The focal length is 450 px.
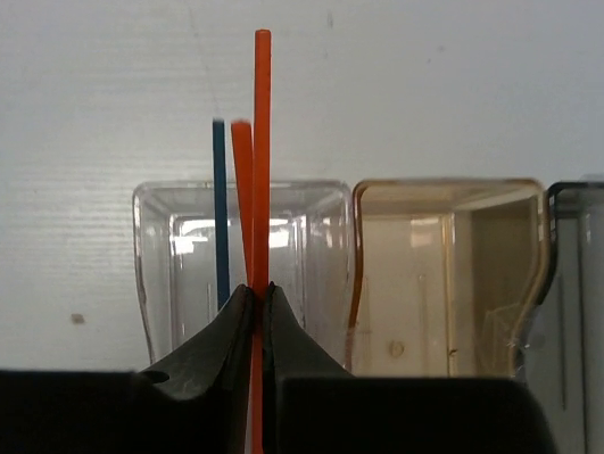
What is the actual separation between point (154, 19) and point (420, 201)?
0.16 m

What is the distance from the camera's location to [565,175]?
26.3 cm

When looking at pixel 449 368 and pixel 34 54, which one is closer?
pixel 34 54

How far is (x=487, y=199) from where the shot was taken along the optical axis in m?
0.21

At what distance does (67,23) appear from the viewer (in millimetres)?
217

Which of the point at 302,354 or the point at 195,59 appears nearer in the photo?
the point at 302,354

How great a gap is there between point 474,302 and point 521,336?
0.125 ft

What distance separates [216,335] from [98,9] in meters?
0.20

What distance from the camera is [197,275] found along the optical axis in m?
0.22

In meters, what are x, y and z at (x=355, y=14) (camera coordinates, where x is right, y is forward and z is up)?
(0.028, 0.245, 0.114)

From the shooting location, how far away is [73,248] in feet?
0.69

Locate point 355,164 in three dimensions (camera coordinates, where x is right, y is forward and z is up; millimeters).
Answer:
(28, 240, 33)

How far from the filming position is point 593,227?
0.26 m

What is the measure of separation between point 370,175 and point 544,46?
0.13m

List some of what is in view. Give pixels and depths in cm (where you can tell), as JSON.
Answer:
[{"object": "red utensil", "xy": [262, 82]}, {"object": "orange bin", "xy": [449, 264], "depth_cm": 24.4}]

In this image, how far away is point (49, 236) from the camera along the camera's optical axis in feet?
0.69

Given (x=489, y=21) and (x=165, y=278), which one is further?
(x=489, y=21)

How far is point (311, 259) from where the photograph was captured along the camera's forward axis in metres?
0.23
